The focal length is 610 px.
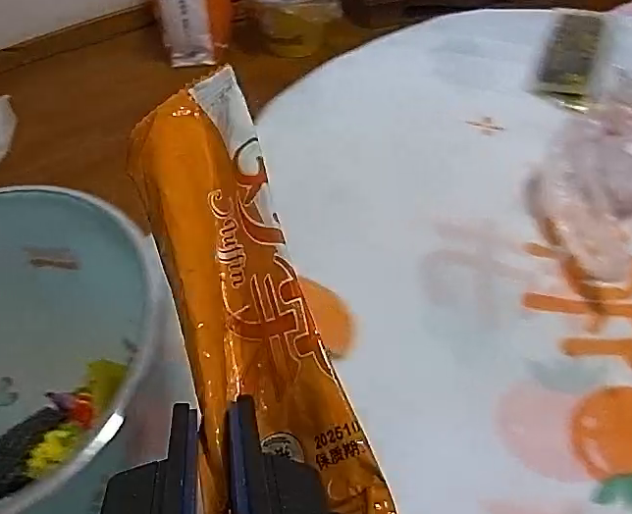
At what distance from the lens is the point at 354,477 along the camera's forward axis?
118 millimetres

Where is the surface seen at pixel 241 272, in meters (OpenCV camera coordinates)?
(-0.016, 0.003, 0.133)

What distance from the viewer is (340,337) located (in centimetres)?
22.8

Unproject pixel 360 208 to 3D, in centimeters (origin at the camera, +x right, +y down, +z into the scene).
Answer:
(2.1, -2.2, 28.0)

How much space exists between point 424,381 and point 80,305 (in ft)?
0.787

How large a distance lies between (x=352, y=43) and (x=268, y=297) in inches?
66.21

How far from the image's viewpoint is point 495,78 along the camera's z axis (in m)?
0.365

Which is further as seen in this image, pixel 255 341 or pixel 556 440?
pixel 556 440

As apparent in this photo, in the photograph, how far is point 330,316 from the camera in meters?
0.234

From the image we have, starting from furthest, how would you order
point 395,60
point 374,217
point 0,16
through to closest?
point 0,16, point 395,60, point 374,217

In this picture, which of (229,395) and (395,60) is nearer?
(229,395)

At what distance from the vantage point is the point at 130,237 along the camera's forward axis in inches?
11.13

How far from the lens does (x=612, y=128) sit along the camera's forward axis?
277 millimetres

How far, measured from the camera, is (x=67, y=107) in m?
1.556

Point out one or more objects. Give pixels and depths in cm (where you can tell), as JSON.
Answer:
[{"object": "long orange snack bag", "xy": [241, 291], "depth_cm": 13.1}, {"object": "dark packet", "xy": [570, 56], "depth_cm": 37.0}, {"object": "clear plastic wrapper", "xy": [605, 183]}]

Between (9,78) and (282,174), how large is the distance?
179.1cm

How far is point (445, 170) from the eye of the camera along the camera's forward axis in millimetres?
302

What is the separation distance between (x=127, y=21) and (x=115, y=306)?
1.777 meters
